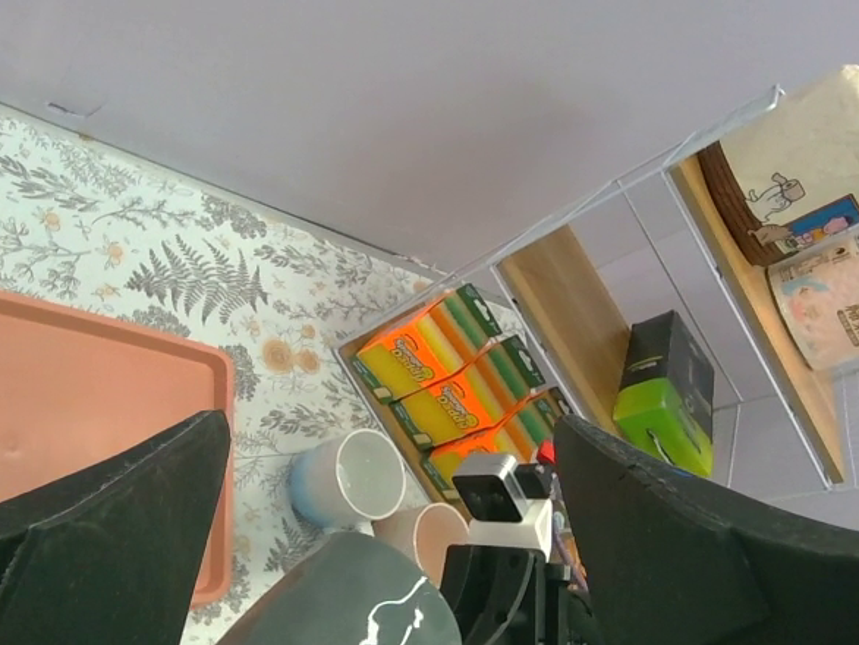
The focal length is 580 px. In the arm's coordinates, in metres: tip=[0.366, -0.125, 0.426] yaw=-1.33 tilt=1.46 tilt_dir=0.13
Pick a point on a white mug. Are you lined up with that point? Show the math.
White mug: at (326, 472)
Spot straight below the gripper: (3, 593)
Offset right in the image ≈ 0.218 m
Offset up in the image ≈ 0.123 m
Image right, in the arm's axes = (cos(yaw), sin(yaw)) = (cos(-1.33), sin(-1.33)) = (0.238, -0.971)
Image up, in the arm's axes = (-sin(yaw), cos(yaw)) = (0.971, 0.238)
Move = offset right × image right + offset up × image up = 0.218 × (0.238, -0.971) + 0.123 × (0.971, 0.238) = (0.171, -0.182) m
Target = tip + move = (0.366, -0.125) + (0.171, -0.182) = (0.537, -0.307) m
Distance to move = √(0.171² + (-0.182)²) = 0.250 m
Lined up (within 0.02 m)? 0.250 ≥ 0.02, so no
